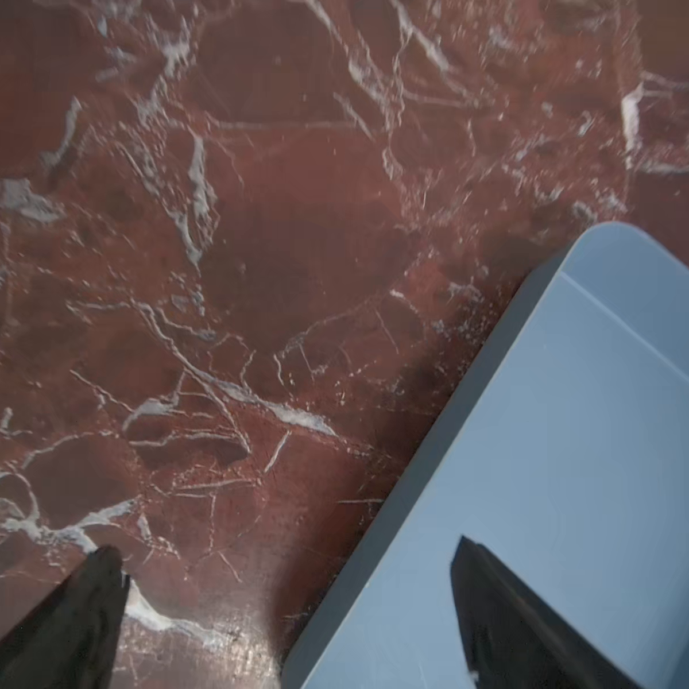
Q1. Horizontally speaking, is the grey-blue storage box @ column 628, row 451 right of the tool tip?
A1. Yes

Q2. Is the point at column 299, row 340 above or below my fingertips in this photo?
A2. Above

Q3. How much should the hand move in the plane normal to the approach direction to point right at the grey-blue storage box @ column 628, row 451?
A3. Right by 179 mm / down by 52 mm

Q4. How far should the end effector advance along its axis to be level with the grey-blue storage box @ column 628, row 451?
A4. ~95 mm

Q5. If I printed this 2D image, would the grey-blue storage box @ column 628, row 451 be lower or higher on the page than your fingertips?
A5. Higher

